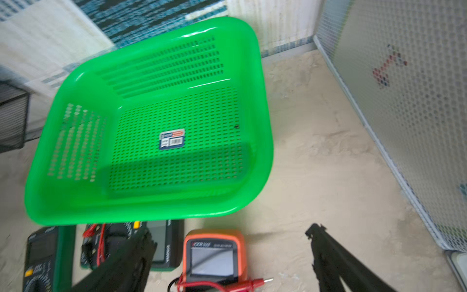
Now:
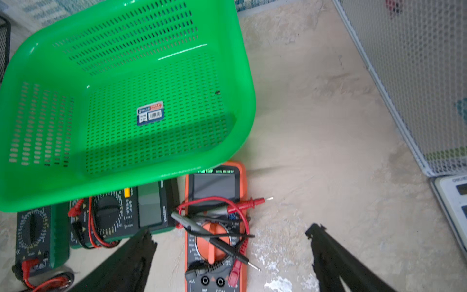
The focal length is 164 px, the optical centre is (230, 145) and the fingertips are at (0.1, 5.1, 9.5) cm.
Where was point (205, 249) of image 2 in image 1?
out of view
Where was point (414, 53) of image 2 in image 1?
[407, 126]
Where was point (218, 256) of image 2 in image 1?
out of view
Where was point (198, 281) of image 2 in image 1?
out of view
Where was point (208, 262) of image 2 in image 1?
out of view
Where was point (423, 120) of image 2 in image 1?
[428, 191]
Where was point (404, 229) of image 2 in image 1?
out of view
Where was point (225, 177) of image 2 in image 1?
[223, 252]
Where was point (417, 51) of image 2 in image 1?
[410, 125]
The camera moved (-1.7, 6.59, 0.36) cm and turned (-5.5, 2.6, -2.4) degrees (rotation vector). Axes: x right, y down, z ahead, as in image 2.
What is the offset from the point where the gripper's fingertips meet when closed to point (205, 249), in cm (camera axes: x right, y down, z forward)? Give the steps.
In image 1: out of view, so can't triangulate
Depth by eye ≈ 20.7 cm
Right of the camera ≈ -3.1 cm
Down from the camera ≈ 12.3 cm
Offset = (right, down, depth) − fingertips = (-3.1, 12.3, 20.7) − (0.1, 5.1, 9.5) = (-3.2, 7.2, 11.2) cm
Would the fingertips close on that exact spot? no
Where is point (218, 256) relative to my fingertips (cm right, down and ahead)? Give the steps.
In image 1: out of view, so can't triangulate
Depth by eye ≈ 20.4 cm
Right of the camera ≈ -1.4 cm
Down from the camera ≈ 13.0 cm
Offset = (right, down, depth) − fingertips = (-1.4, 13.0, 20.4) − (0.1, 5.1, 9.5) = (-1.5, 7.9, 10.9) cm
Would the fingertips close on that exact spot? no
